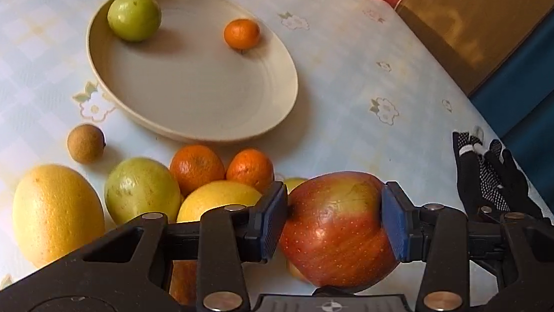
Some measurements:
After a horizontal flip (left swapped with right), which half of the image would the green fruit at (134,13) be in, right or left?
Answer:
Right.
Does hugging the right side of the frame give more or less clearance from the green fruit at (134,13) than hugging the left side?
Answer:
More.
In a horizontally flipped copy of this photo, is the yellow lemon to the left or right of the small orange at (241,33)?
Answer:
Right.
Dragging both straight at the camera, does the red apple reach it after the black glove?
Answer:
No.
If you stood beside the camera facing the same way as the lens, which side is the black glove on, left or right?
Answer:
Right.
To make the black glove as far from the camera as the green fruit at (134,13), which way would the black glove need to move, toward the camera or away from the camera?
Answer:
Toward the camera.
